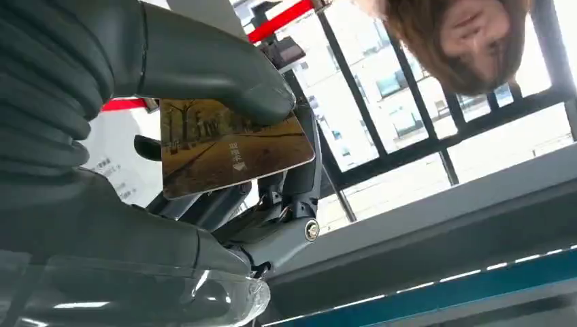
estimated depth of the spot at pixel (411,308)	5.3 ft
depth reading for the spot at pixel (269,30)	3.7 ft
estimated depth of the spot at pixel (369,143)	11.1 ft
